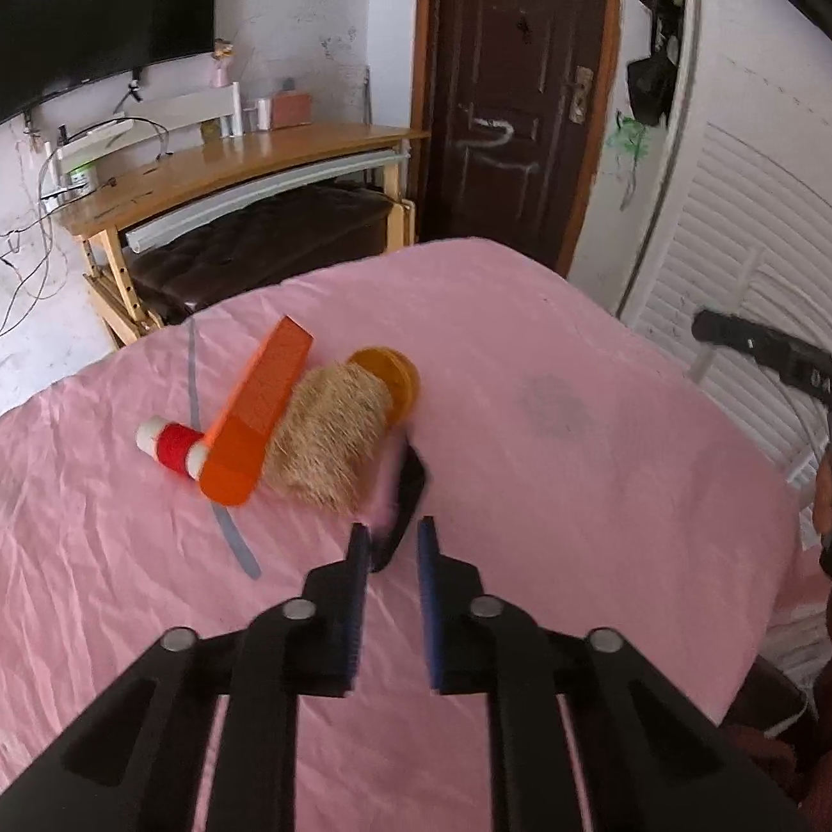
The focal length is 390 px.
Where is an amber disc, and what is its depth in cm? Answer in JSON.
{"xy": [389, 378], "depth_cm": 19.1}
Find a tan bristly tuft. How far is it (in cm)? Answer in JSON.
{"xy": [324, 441], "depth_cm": 15.2}
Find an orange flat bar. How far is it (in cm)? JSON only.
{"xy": [260, 416], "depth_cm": 15.8}
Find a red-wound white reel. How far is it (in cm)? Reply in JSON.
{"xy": [174, 448], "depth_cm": 16.8}
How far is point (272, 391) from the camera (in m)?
0.172
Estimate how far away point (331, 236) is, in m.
1.083
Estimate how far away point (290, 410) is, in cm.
16.1
